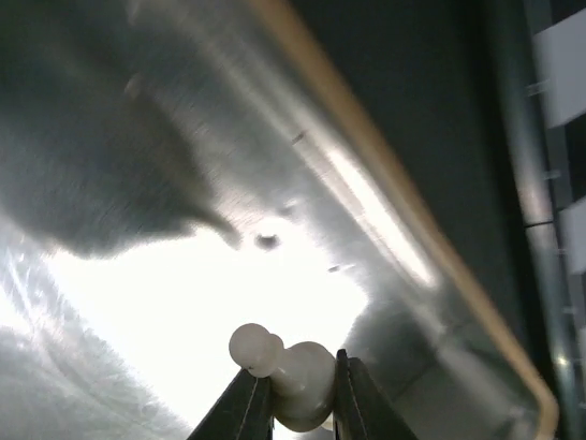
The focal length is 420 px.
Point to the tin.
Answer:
[386,178]

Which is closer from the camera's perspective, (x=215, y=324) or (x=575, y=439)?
(x=215, y=324)

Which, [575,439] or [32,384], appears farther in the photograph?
[575,439]

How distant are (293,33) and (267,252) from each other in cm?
6.5

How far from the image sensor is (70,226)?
0.114 metres

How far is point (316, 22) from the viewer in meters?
0.120

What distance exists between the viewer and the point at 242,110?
0.119 m

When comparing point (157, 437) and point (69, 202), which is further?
point (157, 437)

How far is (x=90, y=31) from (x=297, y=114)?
0.185 feet

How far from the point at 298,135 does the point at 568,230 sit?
111 millimetres

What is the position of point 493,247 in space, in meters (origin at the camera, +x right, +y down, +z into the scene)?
(0.080, 0.011, 0.166)

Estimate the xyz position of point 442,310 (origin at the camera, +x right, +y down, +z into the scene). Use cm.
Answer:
(6.0, 3.6, 16.6)

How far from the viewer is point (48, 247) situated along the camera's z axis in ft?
0.374

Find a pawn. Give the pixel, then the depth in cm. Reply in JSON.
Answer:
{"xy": [291, 369], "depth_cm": 8.2}

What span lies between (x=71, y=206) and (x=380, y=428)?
0.312ft

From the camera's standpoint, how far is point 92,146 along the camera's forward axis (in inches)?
4.34

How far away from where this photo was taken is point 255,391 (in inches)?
2.88

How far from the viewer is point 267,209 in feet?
0.427

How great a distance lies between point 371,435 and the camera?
0.193ft
